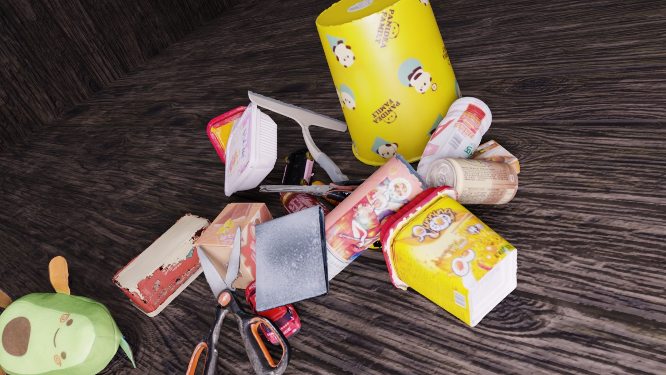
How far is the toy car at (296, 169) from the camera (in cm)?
90.2
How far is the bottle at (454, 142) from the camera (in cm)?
69.8
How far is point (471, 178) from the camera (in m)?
0.60
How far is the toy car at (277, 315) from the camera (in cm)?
63.6
